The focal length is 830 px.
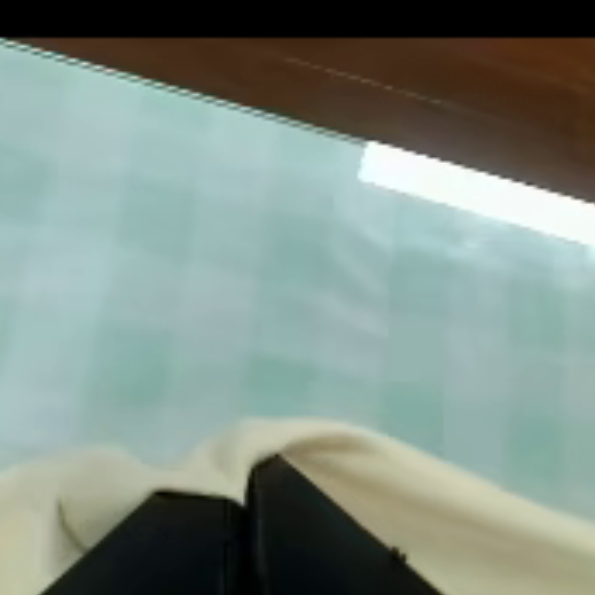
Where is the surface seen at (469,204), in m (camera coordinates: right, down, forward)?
(0.106, -0.057, 0.521)

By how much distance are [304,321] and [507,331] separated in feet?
0.42

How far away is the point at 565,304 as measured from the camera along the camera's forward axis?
1.707ft

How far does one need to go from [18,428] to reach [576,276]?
0.35 m

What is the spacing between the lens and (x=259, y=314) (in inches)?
17.58

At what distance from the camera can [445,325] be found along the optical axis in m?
0.48

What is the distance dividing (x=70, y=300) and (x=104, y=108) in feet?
0.38

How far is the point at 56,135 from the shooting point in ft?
1.44

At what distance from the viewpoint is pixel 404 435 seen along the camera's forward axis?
1.473 ft

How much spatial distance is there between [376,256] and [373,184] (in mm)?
48

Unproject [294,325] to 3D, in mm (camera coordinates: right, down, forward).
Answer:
(-2, 15, 451)

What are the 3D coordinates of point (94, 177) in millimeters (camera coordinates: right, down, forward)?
(-108, -64, 439)

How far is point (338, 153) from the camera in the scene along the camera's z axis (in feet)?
1.66

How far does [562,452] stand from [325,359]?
15.1cm

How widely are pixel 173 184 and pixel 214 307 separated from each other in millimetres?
73

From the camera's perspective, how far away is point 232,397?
16.64 inches

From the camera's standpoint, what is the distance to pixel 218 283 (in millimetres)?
445

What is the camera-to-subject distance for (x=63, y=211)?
42.7 centimetres
